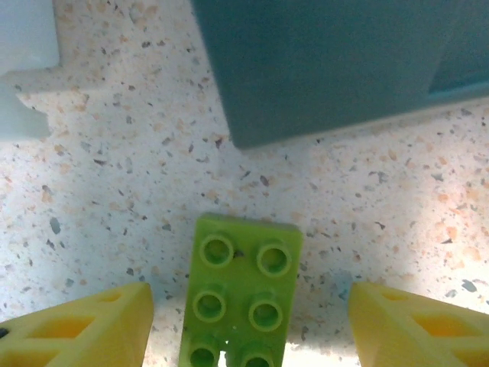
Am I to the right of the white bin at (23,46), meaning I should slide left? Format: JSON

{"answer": true}

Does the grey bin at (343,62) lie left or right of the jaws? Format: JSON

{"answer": "right"}

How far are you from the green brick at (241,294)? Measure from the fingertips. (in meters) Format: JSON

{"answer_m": 0.007}

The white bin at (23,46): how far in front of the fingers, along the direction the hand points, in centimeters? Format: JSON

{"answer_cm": 3.5}

